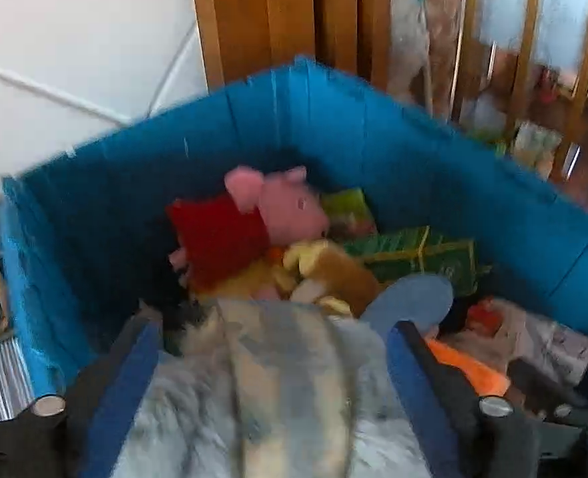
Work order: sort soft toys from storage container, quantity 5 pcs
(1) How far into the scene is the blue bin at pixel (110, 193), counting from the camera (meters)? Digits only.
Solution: 0.438
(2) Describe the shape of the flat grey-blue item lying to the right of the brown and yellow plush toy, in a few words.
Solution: Rounded, roughly oval
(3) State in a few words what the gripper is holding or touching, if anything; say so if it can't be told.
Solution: Unclear; grey-and-tan fabric is between the jaws
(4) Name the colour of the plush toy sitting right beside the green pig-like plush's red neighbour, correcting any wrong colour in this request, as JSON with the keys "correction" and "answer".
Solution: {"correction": "The pig-like plush is pink, not green", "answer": "pink"}
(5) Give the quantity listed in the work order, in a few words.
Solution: 5 pcs
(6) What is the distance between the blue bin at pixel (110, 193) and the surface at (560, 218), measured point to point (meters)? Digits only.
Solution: 0.462
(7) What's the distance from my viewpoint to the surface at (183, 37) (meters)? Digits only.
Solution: 0.685
